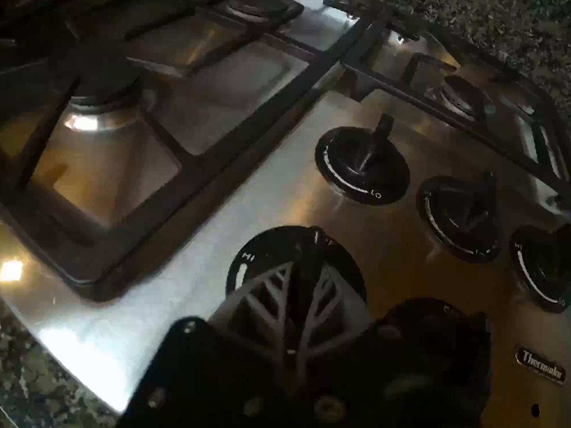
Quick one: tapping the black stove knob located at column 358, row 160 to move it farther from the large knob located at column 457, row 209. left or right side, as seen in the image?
Right
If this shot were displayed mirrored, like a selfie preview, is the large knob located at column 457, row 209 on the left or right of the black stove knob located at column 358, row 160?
Left
